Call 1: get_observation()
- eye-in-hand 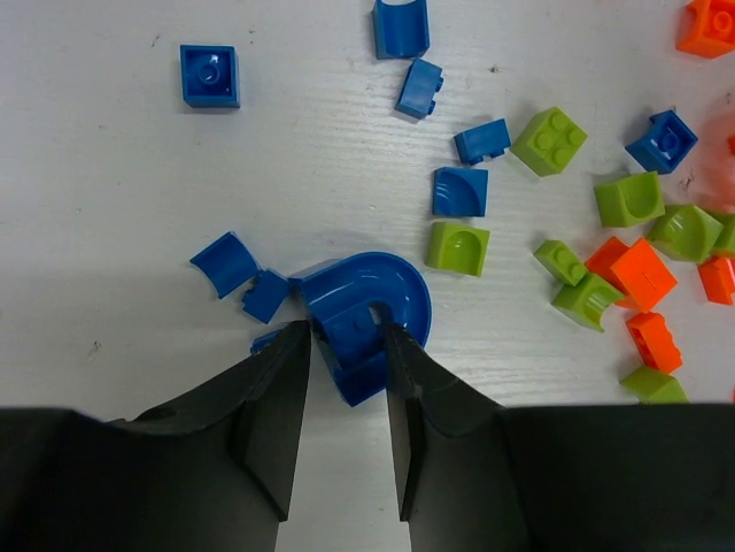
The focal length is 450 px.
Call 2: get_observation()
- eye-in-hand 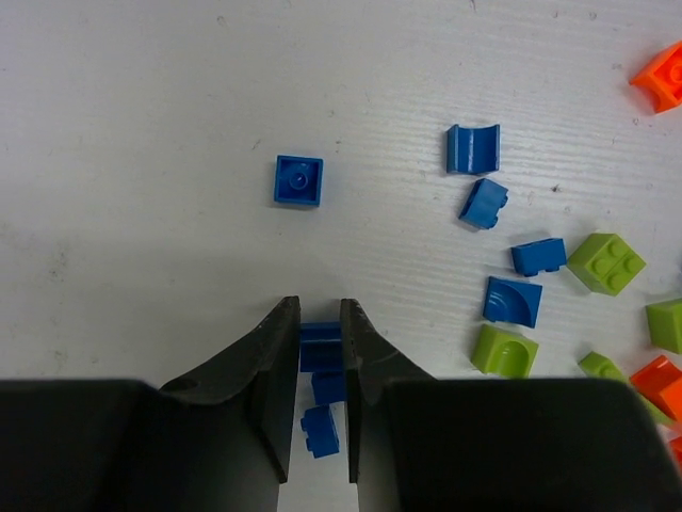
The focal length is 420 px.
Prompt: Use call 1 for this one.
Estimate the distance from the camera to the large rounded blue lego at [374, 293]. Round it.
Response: About 0.15 m

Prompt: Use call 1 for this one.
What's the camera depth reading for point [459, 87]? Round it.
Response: About 0.15 m

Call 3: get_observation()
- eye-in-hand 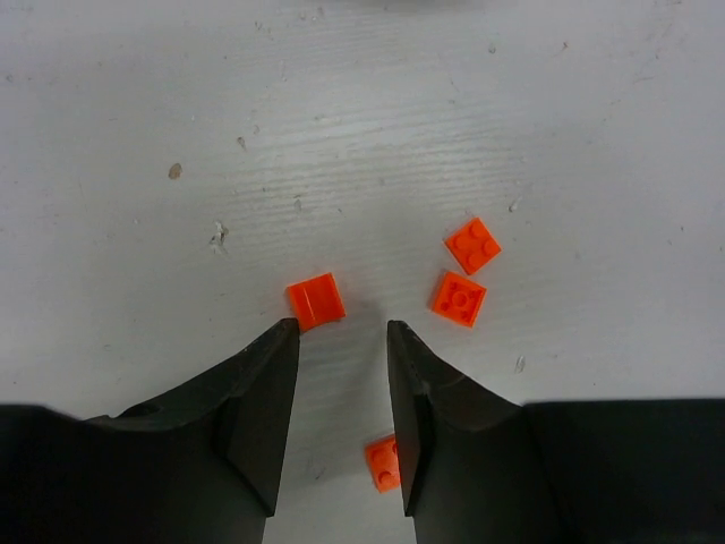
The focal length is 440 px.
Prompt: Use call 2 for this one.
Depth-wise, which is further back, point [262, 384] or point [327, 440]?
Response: Point [327, 440]

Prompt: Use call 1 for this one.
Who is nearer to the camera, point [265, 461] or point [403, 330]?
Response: Point [265, 461]

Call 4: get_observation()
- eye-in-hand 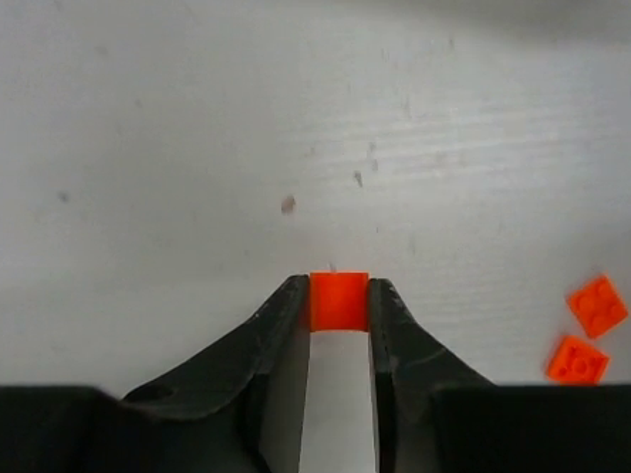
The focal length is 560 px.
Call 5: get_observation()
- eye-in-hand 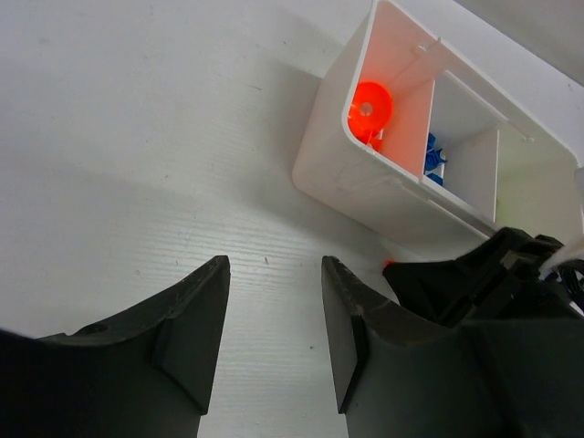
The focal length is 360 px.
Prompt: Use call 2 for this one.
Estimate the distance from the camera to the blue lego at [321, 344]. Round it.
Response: About 0.15 m

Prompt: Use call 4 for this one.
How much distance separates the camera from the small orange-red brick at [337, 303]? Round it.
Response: About 0.14 m

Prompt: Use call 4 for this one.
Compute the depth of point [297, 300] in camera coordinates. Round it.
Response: About 0.12 m

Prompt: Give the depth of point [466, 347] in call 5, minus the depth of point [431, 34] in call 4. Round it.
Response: -0.15 m

